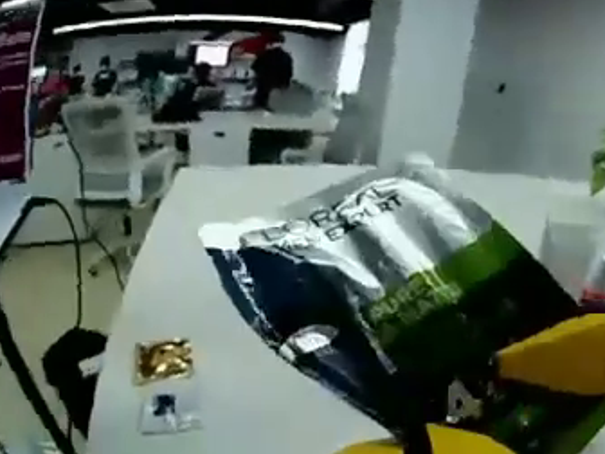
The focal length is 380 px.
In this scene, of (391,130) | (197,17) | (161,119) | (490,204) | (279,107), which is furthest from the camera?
(197,17)

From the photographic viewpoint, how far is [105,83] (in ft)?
16.76

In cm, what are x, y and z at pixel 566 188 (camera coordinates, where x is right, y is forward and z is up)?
(105.2, 127.3, 17.9)

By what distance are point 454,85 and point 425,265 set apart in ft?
10.98

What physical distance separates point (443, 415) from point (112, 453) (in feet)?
0.90

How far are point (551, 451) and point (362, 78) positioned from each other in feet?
11.82

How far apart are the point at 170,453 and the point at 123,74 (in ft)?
20.14

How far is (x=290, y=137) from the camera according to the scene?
295.1 cm

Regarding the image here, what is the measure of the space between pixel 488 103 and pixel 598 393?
13.443 feet

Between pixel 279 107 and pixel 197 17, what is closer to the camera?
pixel 279 107

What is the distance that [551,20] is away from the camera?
103.44 inches

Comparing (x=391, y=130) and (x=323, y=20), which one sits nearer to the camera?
(x=391, y=130)

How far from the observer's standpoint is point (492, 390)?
11.2 centimetres

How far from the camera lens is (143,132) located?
2436 mm

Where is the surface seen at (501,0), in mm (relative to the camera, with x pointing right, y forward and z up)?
(1975, 3266, 2589)

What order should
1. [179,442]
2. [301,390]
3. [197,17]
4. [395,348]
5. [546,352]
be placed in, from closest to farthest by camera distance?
[546,352], [395,348], [179,442], [301,390], [197,17]

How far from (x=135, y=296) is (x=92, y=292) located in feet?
5.76

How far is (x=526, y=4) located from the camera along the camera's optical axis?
291.9cm

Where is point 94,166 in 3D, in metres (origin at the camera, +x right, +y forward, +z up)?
(-1.158, 1.842, 0.333)

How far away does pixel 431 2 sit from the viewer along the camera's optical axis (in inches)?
106.12

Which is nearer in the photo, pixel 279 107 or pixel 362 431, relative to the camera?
pixel 362 431

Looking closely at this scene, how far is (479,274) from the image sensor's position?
0.443 feet

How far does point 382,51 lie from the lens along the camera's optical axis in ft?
9.79
